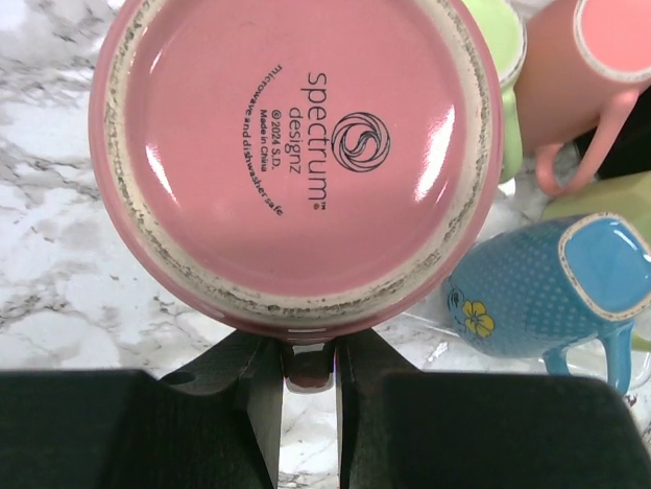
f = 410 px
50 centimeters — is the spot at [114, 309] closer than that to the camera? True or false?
true
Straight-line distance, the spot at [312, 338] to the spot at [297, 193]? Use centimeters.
around 3.4 centimeters
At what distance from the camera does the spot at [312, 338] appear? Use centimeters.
around 9.6 centimeters
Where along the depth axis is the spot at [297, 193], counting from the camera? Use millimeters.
around 87 millimeters
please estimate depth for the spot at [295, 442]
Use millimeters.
around 97 millimeters
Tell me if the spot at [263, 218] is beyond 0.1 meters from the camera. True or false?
false
